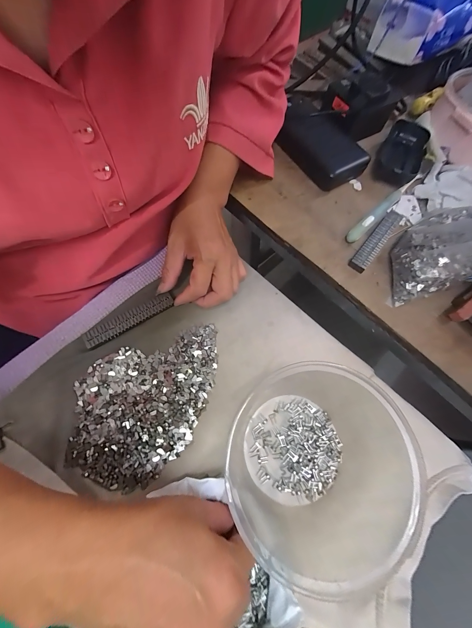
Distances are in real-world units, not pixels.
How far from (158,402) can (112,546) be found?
11.6 cm

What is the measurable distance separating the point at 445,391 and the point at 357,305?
0.441 ft

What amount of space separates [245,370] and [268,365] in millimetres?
26

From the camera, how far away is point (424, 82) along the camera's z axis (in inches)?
15.33

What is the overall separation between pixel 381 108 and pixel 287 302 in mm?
303

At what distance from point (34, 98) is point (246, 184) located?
0.227 meters

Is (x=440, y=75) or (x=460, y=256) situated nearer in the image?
(x=460, y=256)

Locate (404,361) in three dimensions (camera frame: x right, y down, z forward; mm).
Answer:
(215, 60, 318)

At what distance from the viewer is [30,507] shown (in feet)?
0.418

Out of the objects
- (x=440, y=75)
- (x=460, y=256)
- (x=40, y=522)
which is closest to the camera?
(x=40, y=522)

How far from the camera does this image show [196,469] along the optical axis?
0.750ft

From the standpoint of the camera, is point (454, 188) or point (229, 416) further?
point (454, 188)

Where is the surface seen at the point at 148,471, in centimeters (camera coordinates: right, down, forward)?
(-7.8, 14.1, 22.3)

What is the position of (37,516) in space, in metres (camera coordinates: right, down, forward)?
(-0.100, 0.102, 0.126)

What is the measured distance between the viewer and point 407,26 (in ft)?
1.128

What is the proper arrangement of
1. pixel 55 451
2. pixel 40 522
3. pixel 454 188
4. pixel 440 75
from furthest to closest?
1. pixel 440 75
2. pixel 454 188
3. pixel 55 451
4. pixel 40 522

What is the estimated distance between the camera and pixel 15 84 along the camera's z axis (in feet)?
0.448

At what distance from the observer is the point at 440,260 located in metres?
0.254

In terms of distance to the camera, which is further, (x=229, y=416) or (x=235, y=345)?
(x=235, y=345)

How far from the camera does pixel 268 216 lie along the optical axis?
1.021 ft

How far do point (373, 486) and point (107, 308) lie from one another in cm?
31.3

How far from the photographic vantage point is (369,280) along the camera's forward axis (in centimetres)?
28.6

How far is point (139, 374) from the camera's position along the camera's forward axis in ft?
0.833
